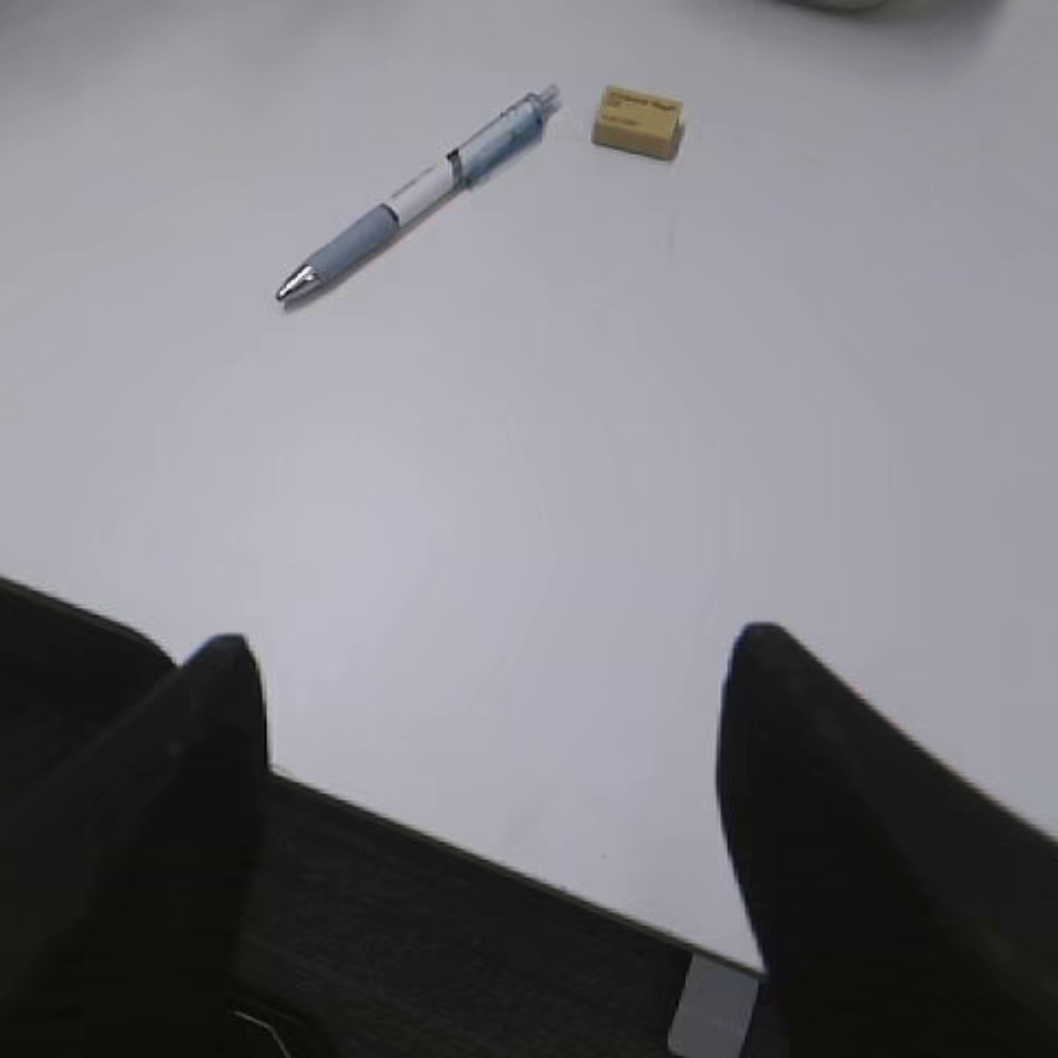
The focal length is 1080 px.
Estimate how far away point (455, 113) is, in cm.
43.7
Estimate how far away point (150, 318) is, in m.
0.389
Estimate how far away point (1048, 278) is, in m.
0.407
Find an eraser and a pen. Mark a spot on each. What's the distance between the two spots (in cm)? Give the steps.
Eraser: at (635, 122), depth ≈ 42.5 cm
Pen: at (519, 126), depth ≈ 42.6 cm
Difference across the image ≈ 4.6 cm
Depth difference = 42.6 - 42.5 = 0.1 cm
Distance = √(difference across the image² + depth difference²) = √(4.6² + 0.1²) = 4.6 cm
